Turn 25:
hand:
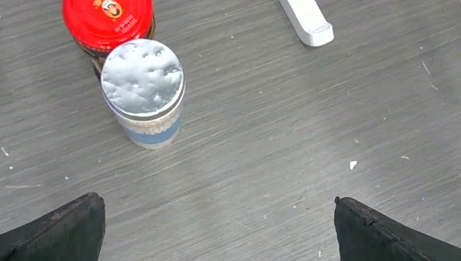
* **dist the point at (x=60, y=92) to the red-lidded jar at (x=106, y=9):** 6.1 inches
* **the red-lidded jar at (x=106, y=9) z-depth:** 11.4 inches
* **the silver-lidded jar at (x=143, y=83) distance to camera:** 10.6 inches
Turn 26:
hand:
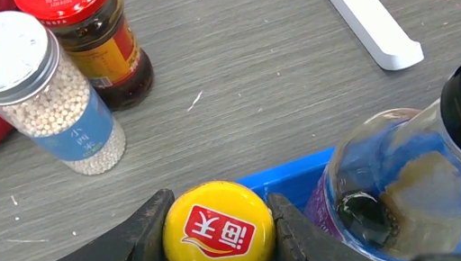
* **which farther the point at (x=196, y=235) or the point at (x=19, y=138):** the point at (x=19, y=138)
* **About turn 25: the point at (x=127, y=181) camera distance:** 15.8 inches
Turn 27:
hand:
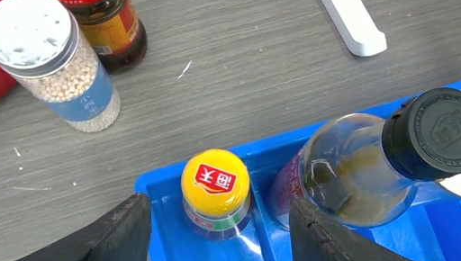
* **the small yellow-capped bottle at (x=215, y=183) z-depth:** 7.3 inches
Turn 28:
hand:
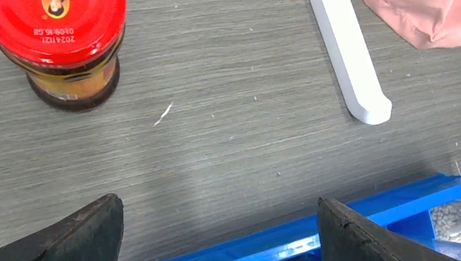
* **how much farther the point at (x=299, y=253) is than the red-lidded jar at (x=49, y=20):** 2.9 inches
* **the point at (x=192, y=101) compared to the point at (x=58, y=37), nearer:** the point at (x=58, y=37)
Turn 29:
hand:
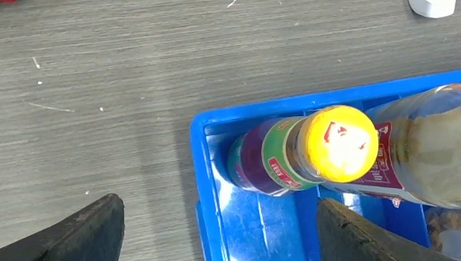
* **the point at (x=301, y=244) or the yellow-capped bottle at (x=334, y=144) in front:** the yellow-capped bottle at (x=334, y=144)
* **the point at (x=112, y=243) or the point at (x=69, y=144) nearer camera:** the point at (x=112, y=243)
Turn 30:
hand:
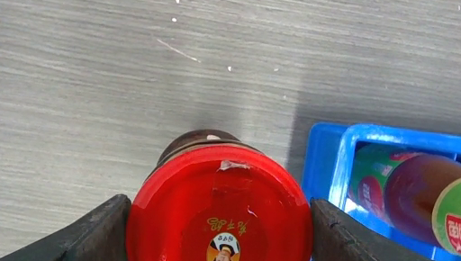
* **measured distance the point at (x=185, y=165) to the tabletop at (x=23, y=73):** 8.9 inches
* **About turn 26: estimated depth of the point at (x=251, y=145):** 13.7 inches
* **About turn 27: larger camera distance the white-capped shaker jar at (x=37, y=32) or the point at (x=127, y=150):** the point at (x=127, y=150)
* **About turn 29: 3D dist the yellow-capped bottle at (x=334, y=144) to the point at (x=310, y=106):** 4.7 inches
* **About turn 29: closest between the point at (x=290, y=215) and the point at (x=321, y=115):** the point at (x=321, y=115)
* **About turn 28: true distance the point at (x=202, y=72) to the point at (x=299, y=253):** 6.8 inches
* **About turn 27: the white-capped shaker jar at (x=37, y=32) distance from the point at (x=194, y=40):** 7.6 inches
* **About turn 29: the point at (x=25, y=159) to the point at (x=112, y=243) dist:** 9.3 inches
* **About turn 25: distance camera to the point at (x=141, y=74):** 10.6 inches
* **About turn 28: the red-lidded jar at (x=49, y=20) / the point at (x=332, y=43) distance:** 10.3 inches
